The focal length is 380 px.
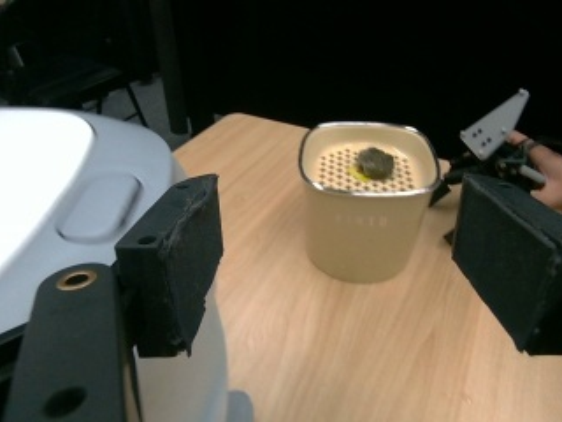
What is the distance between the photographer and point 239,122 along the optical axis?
29.34 inches

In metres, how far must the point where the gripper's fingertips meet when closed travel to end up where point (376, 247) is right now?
0.286

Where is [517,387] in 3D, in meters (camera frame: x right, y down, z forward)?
(0.210, 0.157, 0.320)

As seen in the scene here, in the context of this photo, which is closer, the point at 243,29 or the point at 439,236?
the point at 439,236

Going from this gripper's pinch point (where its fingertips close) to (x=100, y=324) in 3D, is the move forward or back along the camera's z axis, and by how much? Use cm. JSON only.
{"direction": "back", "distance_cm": 4.8}

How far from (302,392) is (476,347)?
0.174 meters

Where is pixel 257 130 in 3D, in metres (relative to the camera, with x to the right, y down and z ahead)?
(-0.043, -0.149, 0.713)

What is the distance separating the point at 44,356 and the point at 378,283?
0.397 m

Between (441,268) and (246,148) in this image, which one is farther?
(246,148)

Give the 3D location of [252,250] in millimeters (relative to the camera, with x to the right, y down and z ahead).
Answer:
(-35, 49, 474)

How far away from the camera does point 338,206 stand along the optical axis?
362 millimetres

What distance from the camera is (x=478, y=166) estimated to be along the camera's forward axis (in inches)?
18.04

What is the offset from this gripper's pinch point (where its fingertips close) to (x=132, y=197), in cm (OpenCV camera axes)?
(-7.7, -1.2, 4.1)

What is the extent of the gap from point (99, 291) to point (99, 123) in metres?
0.145

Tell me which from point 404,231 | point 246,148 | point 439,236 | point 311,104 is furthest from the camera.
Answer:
point 311,104

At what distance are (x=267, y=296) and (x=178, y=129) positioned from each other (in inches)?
55.14

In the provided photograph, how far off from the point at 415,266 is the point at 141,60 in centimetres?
231.3

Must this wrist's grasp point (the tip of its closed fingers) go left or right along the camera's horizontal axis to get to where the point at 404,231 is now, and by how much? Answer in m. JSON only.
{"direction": "right", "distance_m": 0.106}

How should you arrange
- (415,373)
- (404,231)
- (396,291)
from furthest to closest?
(396,291) → (404,231) → (415,373)

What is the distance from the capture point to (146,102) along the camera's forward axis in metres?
2.234

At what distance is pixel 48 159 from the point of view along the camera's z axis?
0.559 feet

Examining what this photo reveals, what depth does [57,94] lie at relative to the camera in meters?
1.653

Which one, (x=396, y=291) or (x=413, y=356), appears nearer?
(x=413, y=356)

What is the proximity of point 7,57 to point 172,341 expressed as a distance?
7.001 ft

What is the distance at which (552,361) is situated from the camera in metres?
0.336

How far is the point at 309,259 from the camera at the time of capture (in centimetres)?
45.4

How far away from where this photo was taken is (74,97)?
1.695 meters
